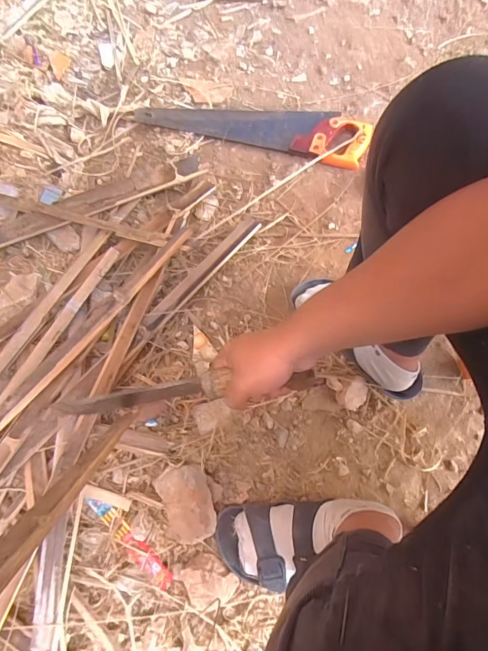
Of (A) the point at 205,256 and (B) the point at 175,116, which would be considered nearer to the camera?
(A) the point at 205,256

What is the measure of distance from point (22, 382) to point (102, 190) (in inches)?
15.64

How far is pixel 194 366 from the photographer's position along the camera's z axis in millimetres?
660

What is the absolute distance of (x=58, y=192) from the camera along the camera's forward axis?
0.819 metres

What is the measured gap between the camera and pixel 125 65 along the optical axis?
3.270 ft

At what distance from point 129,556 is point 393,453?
1.455 ft

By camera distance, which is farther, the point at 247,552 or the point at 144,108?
the point at 144,108

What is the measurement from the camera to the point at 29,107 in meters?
0.921

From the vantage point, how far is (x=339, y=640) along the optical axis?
9.65 inches

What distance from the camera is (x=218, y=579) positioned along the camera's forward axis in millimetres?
576

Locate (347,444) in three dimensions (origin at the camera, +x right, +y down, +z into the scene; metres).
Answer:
(0.173, 0.199, 0.671)

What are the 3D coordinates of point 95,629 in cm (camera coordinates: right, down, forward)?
(-21.0, 42.9, 57.8)

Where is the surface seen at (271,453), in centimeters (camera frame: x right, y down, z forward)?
(4.5, 21.0, 66.3)

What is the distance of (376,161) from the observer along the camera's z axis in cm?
38.1

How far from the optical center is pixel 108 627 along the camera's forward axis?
583 millimetres

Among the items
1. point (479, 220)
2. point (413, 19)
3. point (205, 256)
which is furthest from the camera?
point (413, 19)

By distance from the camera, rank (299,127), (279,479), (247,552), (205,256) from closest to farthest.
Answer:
(247,552) → (279,479) → (205,256) → (299,127)

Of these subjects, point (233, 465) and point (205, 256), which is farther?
point (205, 256)

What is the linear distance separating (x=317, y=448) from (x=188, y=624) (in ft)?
1.017

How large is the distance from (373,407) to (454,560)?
41.3 centimetres

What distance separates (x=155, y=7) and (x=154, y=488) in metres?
1.275

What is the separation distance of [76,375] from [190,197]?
404mm

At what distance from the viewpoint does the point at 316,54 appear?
997 mm
